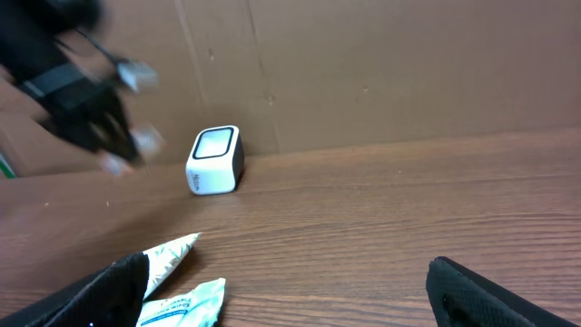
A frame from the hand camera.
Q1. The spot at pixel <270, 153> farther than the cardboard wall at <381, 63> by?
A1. Close to 11.9 cm.

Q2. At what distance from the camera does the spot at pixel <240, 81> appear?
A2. The depth is 61.7 cm.

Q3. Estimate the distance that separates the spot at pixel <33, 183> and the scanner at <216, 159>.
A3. Around 59.7 cm, point to point.

